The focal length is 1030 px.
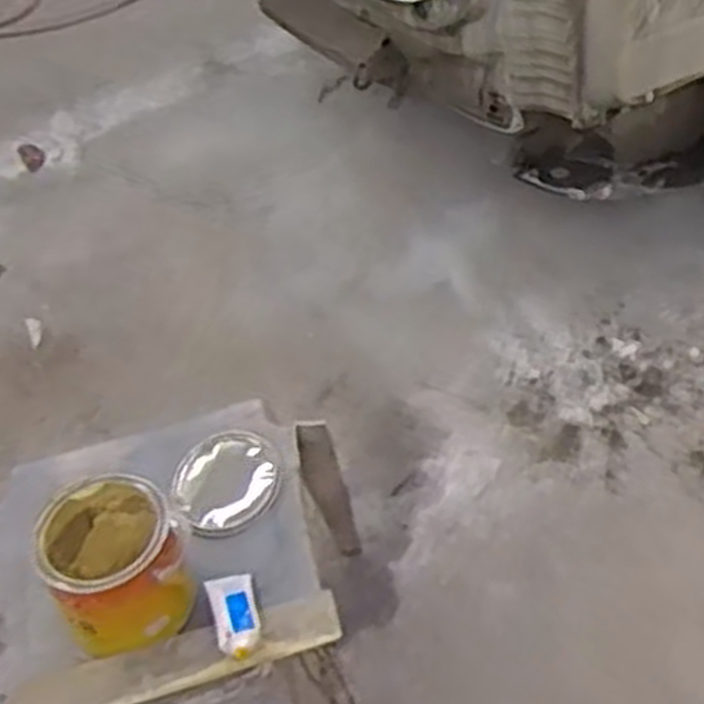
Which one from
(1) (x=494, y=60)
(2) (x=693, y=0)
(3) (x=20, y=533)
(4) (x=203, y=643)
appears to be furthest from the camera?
(1) (x=494, y=60)

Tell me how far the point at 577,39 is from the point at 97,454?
102.3 centimetres

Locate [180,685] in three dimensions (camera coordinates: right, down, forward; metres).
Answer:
(-0.203, 0.396, 1.297)

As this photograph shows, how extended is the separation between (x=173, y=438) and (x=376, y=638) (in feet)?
1.732

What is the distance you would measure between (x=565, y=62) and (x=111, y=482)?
3.335 feet

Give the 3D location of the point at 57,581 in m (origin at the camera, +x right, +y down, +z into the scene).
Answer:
(-0.352, 0.273, 1.301)

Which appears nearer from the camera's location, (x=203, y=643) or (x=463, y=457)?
(x=203, y=643)

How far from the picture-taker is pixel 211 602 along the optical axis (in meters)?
1.343

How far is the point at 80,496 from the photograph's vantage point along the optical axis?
135.3 cm

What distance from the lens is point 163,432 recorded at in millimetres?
1625

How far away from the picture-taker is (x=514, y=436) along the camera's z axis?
202.8 centimetres

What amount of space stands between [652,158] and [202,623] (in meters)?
1.259

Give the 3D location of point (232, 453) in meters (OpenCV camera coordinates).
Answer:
(-0.171, 0.144, 1.527)

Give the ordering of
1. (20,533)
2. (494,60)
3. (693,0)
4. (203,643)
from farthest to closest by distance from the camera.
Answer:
(494,60)
(693,0)
(20,533)
(203,643)

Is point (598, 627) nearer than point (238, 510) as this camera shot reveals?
No

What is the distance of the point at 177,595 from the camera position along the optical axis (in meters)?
1.344

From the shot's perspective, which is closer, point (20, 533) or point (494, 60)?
point (20, 533)

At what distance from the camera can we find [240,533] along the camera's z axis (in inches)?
56.70

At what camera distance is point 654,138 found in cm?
200.5

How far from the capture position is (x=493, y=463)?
1.999 metres

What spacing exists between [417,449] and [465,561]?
254 mm

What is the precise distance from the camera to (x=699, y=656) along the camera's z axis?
1699 mm

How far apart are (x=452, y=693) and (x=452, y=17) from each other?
1148 millimetres
